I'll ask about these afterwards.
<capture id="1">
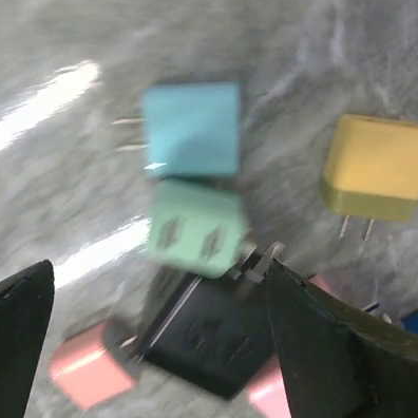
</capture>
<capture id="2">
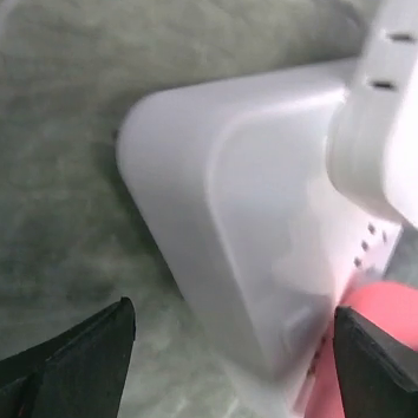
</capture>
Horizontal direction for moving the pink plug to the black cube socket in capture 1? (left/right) right
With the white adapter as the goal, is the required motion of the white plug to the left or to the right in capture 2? left
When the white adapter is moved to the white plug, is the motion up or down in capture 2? up
